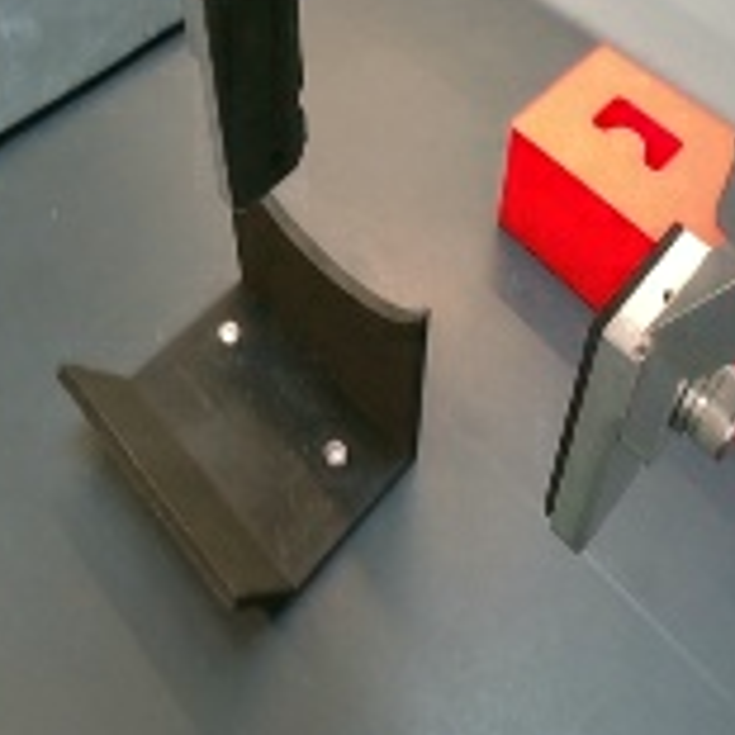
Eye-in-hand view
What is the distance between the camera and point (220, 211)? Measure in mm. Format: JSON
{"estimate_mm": 426}
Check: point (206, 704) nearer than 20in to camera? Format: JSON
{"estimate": true}
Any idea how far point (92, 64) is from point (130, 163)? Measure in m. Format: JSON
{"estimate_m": 0.070}
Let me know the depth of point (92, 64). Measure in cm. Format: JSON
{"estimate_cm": 47.7}
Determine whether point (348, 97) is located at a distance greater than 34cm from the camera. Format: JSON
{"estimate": true}
